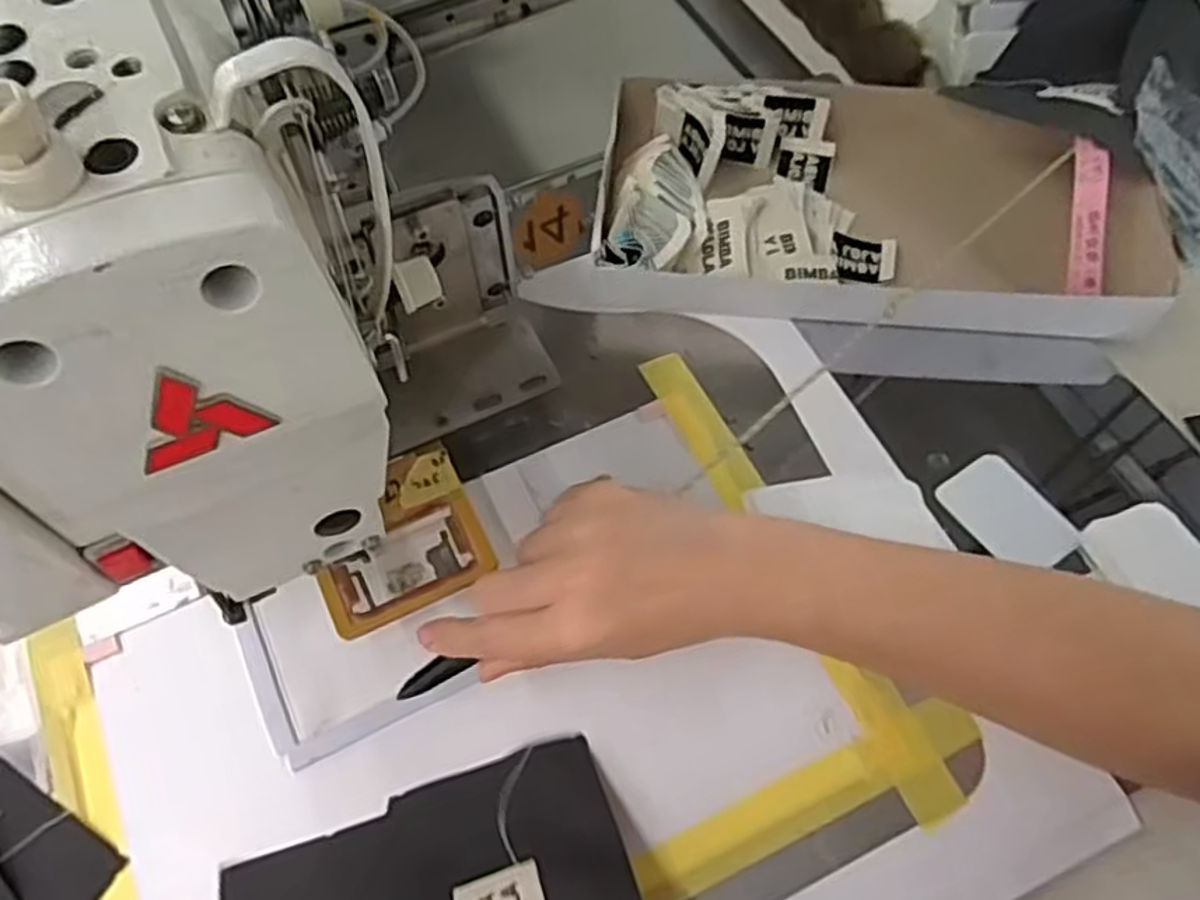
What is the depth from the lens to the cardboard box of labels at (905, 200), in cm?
52.0
